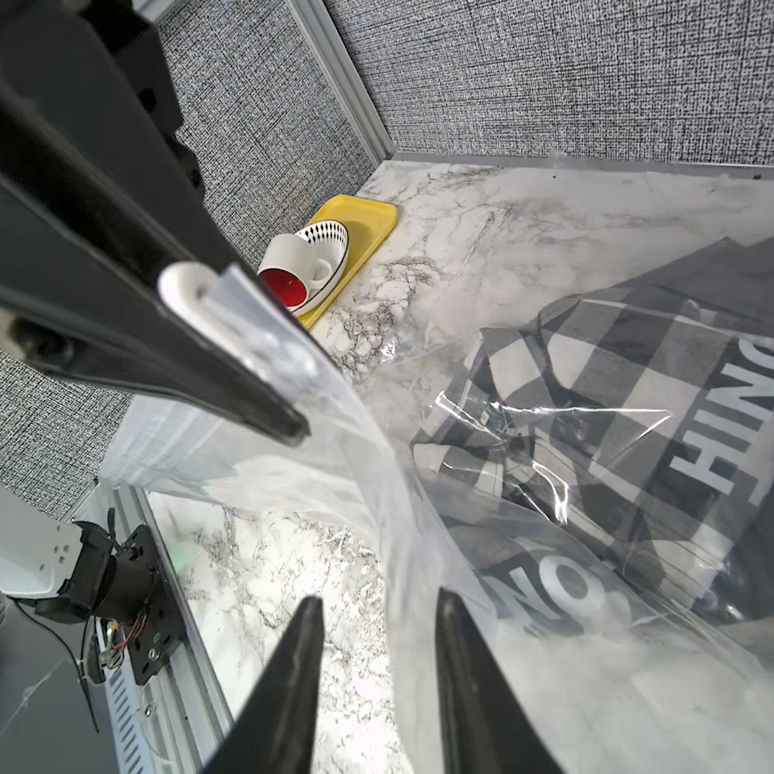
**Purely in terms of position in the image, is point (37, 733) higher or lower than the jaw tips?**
lower

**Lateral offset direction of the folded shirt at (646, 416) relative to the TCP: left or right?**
right

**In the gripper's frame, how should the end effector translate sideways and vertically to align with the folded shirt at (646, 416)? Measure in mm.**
183 mm right and 69 mm down

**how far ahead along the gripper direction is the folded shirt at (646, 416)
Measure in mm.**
approx. 195 mm

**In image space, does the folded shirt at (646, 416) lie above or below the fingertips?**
above

